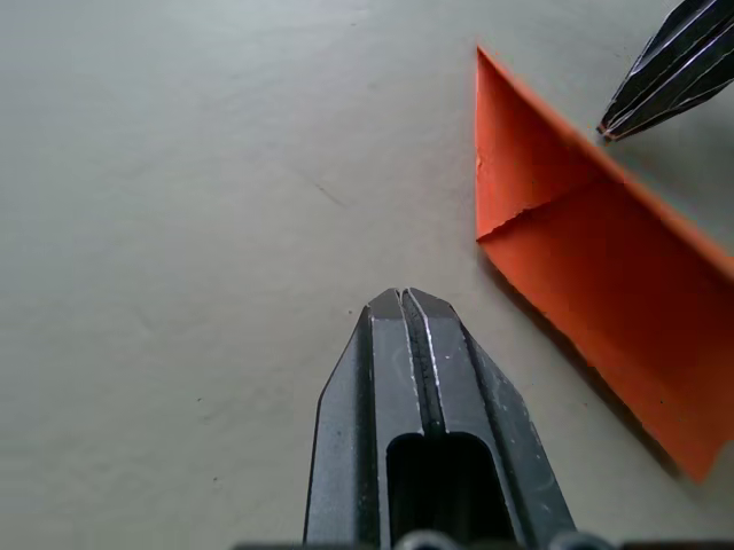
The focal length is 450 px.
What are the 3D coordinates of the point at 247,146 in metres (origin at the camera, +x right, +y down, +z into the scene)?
(-0.036, -0.039, 0.138)

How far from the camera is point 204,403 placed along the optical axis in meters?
0.094

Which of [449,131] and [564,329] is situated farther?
[449,131]

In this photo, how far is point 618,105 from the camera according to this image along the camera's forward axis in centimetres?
15.3

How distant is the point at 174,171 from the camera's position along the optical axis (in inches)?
5.03

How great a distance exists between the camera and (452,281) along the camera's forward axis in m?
0.124

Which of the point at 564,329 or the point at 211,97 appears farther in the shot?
the point at 211,97

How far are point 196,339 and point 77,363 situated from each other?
0.080 feet

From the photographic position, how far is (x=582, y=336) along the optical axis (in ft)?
0.389

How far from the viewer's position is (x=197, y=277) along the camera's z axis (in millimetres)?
109

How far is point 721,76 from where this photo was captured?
144 millimetres

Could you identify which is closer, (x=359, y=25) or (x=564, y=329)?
(x=564, y=329)

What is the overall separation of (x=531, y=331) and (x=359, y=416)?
7.4cm

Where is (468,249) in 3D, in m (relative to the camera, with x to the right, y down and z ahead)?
(0.030, -0.007, 0.131)

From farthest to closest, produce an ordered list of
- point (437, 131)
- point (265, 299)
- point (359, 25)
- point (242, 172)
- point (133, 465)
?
1. point (359, 25)
2. point (437, 131)
3. point (242, 172)
4. point (265, 299)
5. point (133, 465)

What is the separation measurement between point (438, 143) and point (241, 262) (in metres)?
0.079

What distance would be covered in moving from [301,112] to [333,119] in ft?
0.036

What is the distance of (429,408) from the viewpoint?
2.45 inches

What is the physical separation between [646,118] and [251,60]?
0.137 m

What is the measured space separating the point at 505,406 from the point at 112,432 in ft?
0.247

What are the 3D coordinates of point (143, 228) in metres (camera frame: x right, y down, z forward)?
(-0.057, -0.011, 0.115)

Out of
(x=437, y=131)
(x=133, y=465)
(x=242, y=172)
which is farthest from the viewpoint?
(x=437, y=131)

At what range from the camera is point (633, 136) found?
0.564 ft
